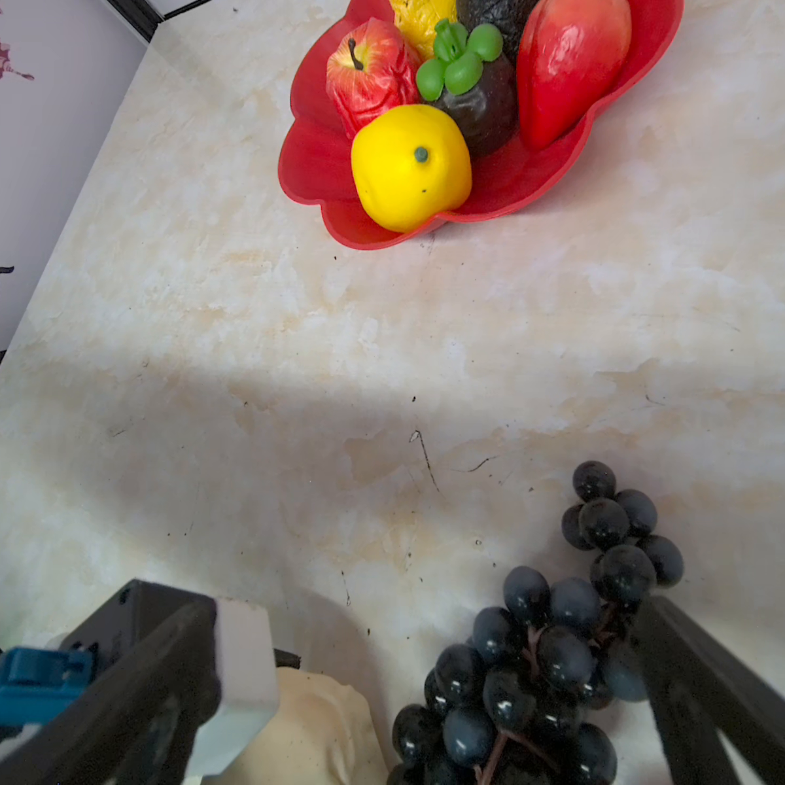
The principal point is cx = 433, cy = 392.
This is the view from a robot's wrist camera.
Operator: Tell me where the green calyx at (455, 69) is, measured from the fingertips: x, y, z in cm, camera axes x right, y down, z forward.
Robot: [1.7, -20.9, 14.8]
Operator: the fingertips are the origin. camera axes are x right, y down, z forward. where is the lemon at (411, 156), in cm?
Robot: [-0.7, -15.2, 12.3]
